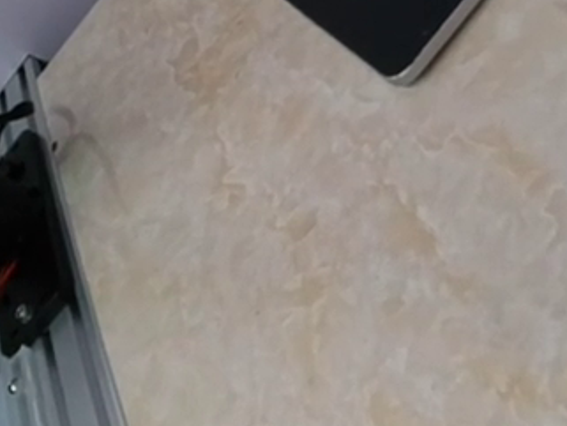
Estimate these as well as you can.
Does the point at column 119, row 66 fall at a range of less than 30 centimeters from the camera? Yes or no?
no
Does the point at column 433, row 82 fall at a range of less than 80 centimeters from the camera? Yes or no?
yes
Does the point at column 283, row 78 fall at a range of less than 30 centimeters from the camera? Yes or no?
no
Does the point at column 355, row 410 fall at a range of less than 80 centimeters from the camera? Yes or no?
yes
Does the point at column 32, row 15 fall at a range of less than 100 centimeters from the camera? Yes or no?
yes
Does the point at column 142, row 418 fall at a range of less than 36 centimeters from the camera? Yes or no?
no
